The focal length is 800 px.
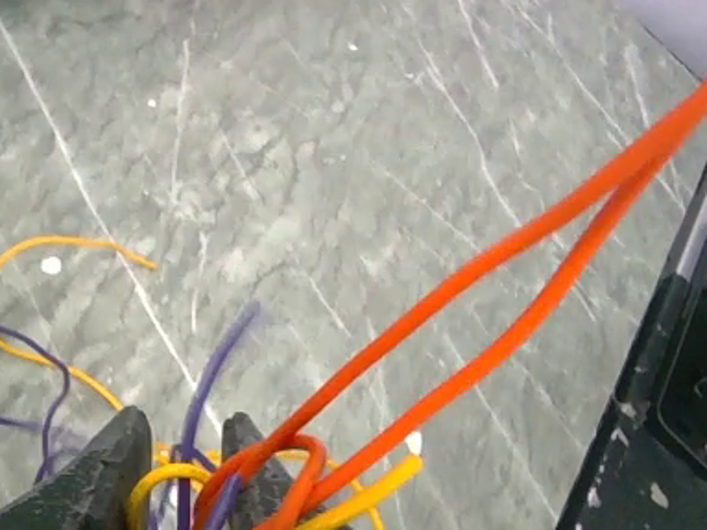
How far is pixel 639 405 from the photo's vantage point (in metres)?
0.41

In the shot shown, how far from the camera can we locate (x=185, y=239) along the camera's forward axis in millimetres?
318

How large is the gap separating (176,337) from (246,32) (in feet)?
0.58

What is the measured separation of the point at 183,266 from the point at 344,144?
12.0 centimetres

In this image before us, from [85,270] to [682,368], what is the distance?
307 mm

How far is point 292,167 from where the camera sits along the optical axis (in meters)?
0.37

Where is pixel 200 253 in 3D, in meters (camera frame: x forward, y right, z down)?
(0.318, -0.062, -0.004)

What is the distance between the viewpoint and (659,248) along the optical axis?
1.631 ft

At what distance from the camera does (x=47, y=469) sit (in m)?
0.24

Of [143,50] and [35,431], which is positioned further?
[143,50]

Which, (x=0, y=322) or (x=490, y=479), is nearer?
(x=0, y=322)

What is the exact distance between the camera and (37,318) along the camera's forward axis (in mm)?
267

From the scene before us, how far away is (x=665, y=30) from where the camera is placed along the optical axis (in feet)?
2.25

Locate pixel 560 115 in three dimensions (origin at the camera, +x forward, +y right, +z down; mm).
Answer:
(513, 120, -88)

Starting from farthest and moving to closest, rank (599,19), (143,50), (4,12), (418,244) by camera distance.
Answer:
(599,19) → (418,244) → (143,50) → (4,12)

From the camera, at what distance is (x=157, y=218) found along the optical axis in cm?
31.6

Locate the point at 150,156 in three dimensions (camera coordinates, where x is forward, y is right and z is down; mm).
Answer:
(330, -86, -46)

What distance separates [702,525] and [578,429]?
75 millimetres

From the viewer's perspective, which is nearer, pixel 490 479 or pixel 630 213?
pixel 490 479

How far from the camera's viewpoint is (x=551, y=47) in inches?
21.57

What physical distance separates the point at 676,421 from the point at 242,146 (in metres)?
0.25

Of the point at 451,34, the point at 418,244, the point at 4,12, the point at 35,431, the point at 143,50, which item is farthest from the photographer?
the point at 451,34

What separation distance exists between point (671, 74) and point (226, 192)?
39.9 cm
